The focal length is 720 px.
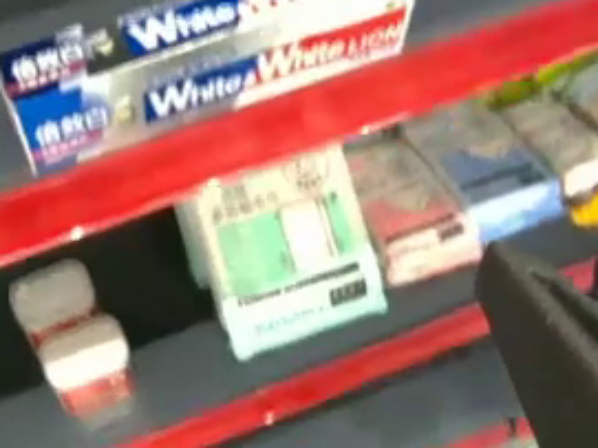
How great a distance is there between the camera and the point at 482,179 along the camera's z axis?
2.953ft

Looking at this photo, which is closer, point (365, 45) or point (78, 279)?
point (365, 45)

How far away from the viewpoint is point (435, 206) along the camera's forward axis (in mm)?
871

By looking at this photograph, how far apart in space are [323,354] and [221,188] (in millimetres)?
203

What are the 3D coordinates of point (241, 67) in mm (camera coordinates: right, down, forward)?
(-31, -81, 394)

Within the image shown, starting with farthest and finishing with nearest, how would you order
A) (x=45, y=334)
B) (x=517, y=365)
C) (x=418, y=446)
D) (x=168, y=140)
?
(x=418, y=446) → (x=45, y=334) → (x=168, y=140) → (x=517, y=365)

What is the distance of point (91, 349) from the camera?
2.214 ft

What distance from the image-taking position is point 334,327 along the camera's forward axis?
0.795 m

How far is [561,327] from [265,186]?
2.171 ft

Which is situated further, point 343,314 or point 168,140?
point 343,314

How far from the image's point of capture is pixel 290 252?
775mm

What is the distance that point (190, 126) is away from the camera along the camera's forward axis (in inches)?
15.87

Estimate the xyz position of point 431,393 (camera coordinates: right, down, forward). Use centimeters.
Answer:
(20.6, 27.2, 120.3)

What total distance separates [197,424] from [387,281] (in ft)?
0.854

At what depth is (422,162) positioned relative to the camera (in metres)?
0.915

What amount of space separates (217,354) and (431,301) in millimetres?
241

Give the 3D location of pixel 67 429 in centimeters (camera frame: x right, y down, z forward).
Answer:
(-23.5, 21.0, 70.8)

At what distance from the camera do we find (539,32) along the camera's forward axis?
0.484 meters

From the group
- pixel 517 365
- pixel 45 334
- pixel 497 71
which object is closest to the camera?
pixel 517 365

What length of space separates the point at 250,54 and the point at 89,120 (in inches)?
3.56

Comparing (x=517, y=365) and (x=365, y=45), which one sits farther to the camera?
(x=365, y=45)

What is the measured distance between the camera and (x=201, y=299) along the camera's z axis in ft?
2.650

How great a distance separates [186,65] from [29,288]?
1.437 ft
